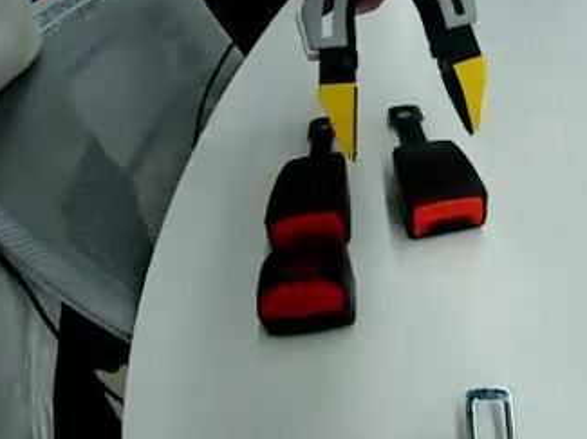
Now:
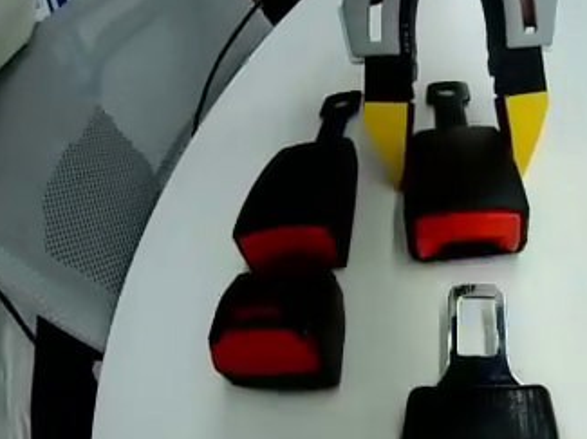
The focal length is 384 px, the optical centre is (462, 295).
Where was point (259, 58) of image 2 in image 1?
[240, 82]
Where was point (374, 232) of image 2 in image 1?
[369, 220]
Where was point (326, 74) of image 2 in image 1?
[307, 99]
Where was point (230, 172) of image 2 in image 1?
[236, 180]
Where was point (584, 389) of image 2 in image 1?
[536, 317]
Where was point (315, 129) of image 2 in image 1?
[307, 146]
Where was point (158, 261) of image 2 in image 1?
[179, 253]
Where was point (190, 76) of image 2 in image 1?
[179, 98]
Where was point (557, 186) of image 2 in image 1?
[504, 182]
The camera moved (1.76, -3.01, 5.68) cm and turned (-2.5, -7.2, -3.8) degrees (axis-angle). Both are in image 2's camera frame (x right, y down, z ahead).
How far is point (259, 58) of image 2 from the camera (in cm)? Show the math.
Same point in image 1: (240, 82)
Lens distortion: too large to triangulate
Depth ≈ 31.4 cm
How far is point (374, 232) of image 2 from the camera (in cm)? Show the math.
Same point in image 1: (369, 220)
Lens distortion: small
Corrected for the turn = (369, 220) rotated by (2.5, 7.2, 3.8) degrees = (424, 200)
Shift in x = 424 - 374 = 50 px
Pixels from centre = 424 - 462 = -38 px
Depth = (focal length × move right - pixels from centre × move ahead) / shift = (384 × 1.76 - (-38) × 5.68) / 50 = (675.84 - (-215.84)) / 50 = 891.68 / 50 = 17.8 cm
